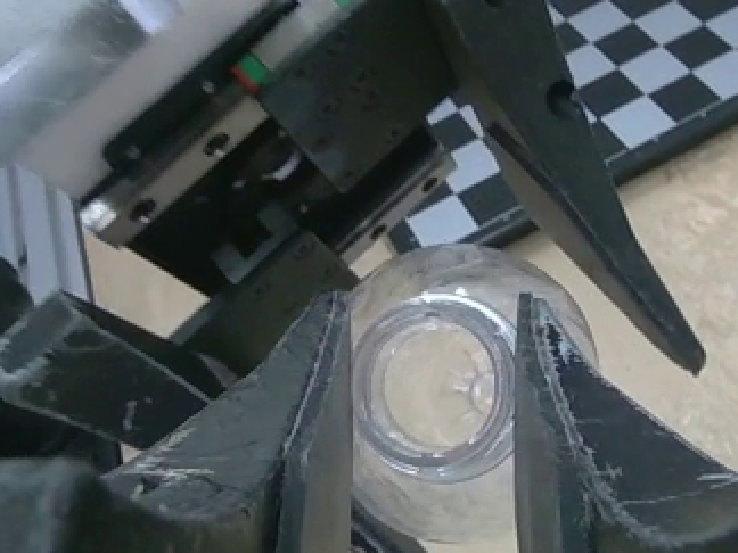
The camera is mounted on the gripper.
The depth of the black-and-white chessboard near <657, 37> is 0.599 m.
In the depth comparison of the point at <285, 306> and the point at <417, 494>, the closer one is the point at <417, 494>.
The camera depth at the point at <212, 69> is 0.180 m.
